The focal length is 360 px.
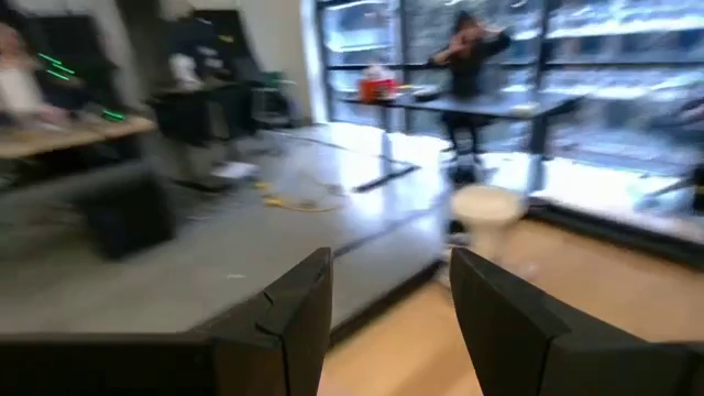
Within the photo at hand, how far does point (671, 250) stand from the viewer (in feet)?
2.076

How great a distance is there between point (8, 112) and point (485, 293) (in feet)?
8.180

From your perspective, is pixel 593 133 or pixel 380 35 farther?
pixel 380 35

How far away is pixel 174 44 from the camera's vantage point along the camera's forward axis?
2.926 meters

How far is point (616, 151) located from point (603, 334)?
309.9 centimetres

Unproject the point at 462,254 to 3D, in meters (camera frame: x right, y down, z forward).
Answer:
(0.030, 0.015, 0.100)

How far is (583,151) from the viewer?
2.693 m

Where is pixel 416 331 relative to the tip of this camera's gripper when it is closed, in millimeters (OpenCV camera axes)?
(76, 165, 391)

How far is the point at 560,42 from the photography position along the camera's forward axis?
102.34 inches

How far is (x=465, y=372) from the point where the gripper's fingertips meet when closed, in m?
0.395

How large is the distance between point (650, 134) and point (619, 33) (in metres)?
0.706

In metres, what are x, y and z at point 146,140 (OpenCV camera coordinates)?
(-1.304, -0.382, 2.214)

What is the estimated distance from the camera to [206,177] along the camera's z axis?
331.9 cm

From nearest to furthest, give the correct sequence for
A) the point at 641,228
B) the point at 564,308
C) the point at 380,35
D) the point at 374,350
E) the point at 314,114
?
the point at 564,308 < the point at 374,350 < the point at 641,228 < the point at 380,35 < the point at 314,114

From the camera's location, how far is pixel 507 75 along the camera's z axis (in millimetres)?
2937

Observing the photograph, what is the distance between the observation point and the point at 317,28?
4.277 m

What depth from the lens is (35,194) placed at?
2117 millimetres

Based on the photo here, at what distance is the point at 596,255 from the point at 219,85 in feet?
10.877

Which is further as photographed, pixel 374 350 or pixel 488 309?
pixel 374 350

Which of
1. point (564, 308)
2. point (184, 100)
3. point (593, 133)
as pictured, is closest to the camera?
point (564, 308)

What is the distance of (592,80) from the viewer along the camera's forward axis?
2525mm

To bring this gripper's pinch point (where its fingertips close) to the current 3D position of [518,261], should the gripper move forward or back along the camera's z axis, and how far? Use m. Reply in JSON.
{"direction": "forward", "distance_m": 0.548}

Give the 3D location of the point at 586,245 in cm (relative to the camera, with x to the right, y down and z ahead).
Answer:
(44.6, 8.6, 67.9)

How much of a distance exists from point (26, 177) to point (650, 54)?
3.918 m

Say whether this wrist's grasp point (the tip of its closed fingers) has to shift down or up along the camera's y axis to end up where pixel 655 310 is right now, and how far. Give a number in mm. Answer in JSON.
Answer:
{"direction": "down", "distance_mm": 140}

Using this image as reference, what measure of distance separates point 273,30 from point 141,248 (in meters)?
2.939

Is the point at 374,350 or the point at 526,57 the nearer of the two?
the point at 374,350
